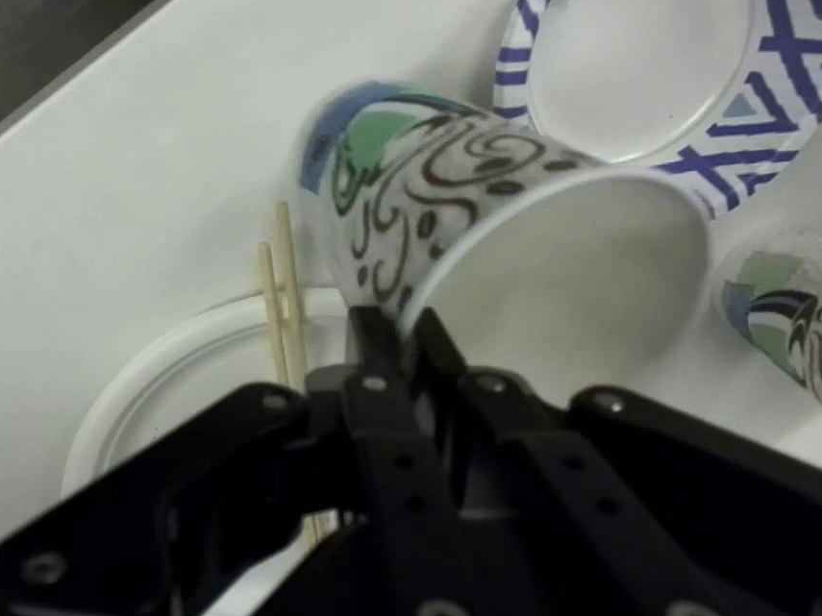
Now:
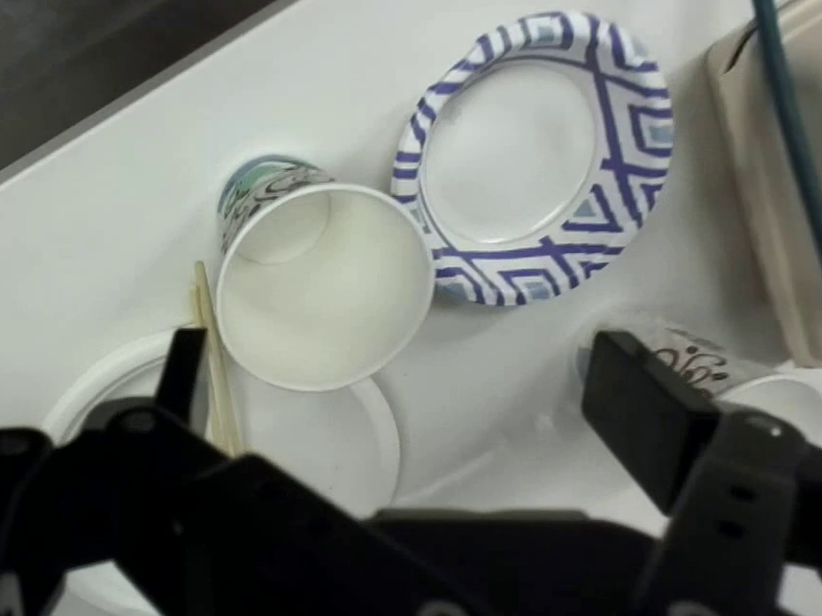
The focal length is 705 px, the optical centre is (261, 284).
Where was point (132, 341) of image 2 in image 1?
[184, 321]
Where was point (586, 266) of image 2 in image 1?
[749, 180]
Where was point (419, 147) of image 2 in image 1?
[530, 40]
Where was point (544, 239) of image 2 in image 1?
[685, 151]
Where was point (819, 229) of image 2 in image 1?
out of view
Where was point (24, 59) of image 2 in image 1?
[28, 17]
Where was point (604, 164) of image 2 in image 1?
[764, 44]
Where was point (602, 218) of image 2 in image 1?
[765, 115]
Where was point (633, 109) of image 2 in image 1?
out of view
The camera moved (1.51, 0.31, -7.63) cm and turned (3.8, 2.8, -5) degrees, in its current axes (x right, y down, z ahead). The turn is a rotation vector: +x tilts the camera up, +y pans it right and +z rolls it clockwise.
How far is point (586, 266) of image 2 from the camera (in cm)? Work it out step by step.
Match in image 1: (749, 180)
Lens distortion: small
With the camera's turn undone = (749, 180) rotated by (-3.8, -2.8, 5) degrees = (702, 270)
Parallax in x = 702 - 586 = 116 px
Pixels from centre = 702 - 261 = 441 px
Depth = (focal length · move right - pixels from centre · move ahead) / parallax = (705 · 1.51 - 441 · (-7.63)) / 116 = (1064.55 - (-3364.83)) / 116 = 4429.38 / 116 = 38.2 cm
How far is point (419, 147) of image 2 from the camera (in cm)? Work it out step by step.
Match in image 1: (530, 40)
Lens distortion: small
With the camera's turn undone = (530, 40) rotated by (-3.8, -2.8, 5) degrees = (504, 117)
Parallax in x = 504 - 419 = 85 px
Pixels from centre = 504 - 261 = 243 px
Depth = (focal length · move right - pixels from centre · move ahead) / parallax = (705 · 1.51 - 243 · (-7.63)) / 85 = (1064.55 - (-1854.09)) / 85 = 2918.64 / 85 = 34.3 cm
